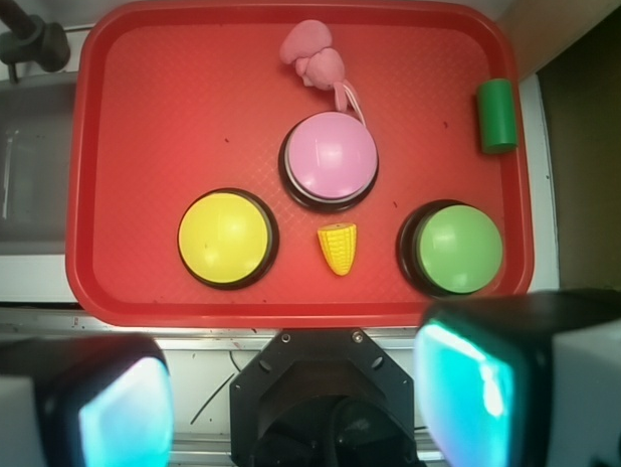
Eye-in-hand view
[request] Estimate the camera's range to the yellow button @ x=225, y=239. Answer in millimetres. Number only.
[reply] 255
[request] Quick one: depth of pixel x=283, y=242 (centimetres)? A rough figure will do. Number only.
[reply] 29
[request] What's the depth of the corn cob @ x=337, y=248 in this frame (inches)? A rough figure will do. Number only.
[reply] 11
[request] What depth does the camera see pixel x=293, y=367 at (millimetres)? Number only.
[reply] 265
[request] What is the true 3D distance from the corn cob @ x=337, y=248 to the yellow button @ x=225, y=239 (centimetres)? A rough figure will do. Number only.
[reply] 9
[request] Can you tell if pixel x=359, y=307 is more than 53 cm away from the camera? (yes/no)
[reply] No.
